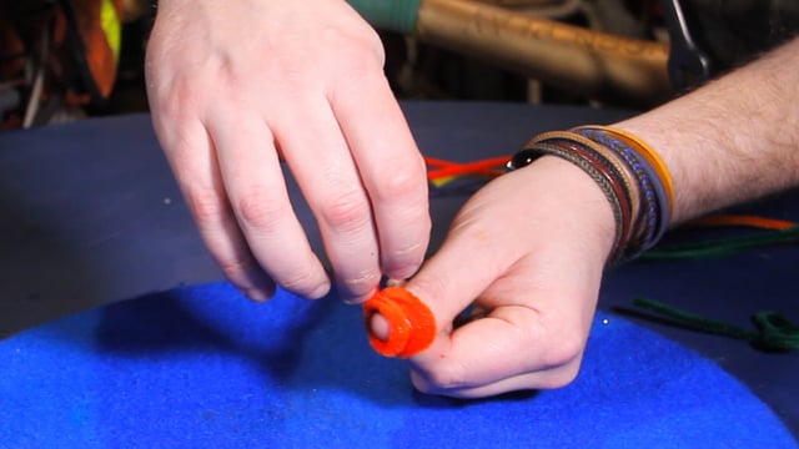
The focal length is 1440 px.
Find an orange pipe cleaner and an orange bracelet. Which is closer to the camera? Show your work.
Orange pipe cleaner: pixel (400, 322), depth ≈ 47.5 cm
Orange bracelet: pixel (646, 155), depth ≈ 58.1 cm
Depths: 47.5 < 58.1
Answer: orange pipe cleaner
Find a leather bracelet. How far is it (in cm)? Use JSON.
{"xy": [589, 171], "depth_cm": 56.3}
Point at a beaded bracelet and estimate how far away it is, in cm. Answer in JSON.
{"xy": [616, 180], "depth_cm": 56.3}
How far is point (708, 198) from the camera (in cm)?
63.0
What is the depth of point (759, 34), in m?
0.764
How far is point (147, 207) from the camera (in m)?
0.698
